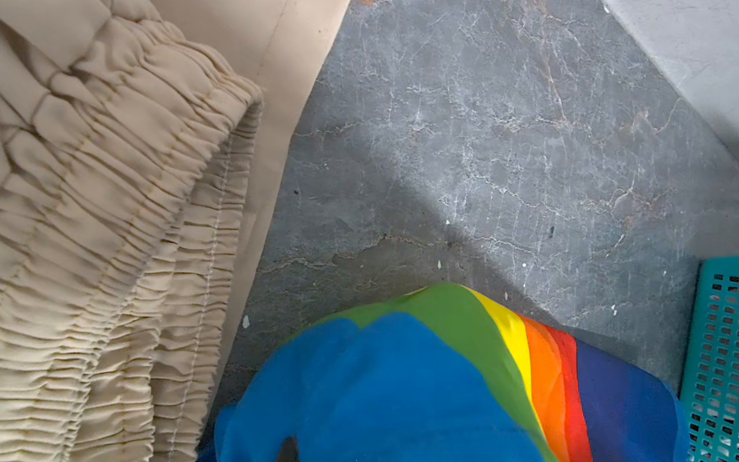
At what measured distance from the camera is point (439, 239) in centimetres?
24.9

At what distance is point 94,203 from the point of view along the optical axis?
0.092 metres

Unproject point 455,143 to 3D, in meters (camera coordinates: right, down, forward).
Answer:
(0.049, -0.048, 0.250)

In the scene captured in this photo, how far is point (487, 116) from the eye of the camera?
266mm

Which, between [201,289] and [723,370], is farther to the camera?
[723,370]

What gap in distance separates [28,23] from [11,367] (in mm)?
78

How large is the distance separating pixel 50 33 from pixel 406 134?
168 mm

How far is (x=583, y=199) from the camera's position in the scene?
13.71 inches

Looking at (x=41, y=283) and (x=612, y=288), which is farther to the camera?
(x=612, y=288)

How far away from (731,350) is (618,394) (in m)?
0.224

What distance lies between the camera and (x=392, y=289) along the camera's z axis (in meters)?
0.228

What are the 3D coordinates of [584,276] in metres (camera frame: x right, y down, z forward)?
(0.174, 0.035, 0.361)

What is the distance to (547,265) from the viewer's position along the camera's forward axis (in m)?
0.324

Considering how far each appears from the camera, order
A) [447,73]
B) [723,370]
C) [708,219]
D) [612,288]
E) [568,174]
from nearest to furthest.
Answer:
1. [447,73]
2. [568,174]
3. [612,288]
4. [723,370]
5. [708,219]

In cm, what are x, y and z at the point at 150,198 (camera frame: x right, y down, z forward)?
(-5.7, -0.8, 9.8)

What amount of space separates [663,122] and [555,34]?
199 mm

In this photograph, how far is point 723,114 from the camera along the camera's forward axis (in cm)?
50.9

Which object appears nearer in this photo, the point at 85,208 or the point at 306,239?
the point at 85,208

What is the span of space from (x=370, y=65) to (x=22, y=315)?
17.4 centimetres

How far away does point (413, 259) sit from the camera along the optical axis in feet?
0.774

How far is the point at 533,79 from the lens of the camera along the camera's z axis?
0.293 m

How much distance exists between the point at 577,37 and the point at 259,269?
289mm

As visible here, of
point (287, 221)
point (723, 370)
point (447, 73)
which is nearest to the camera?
point (287, 221)
